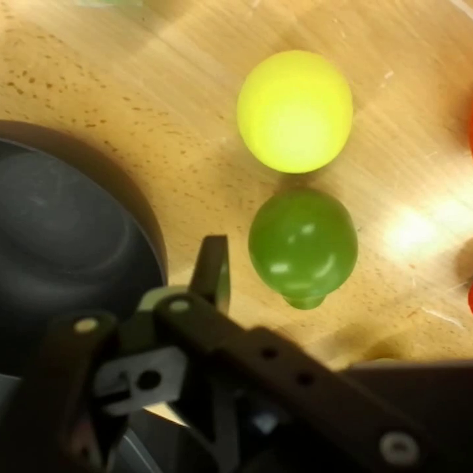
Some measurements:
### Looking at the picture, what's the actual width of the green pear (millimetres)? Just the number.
62

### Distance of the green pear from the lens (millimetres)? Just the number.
252

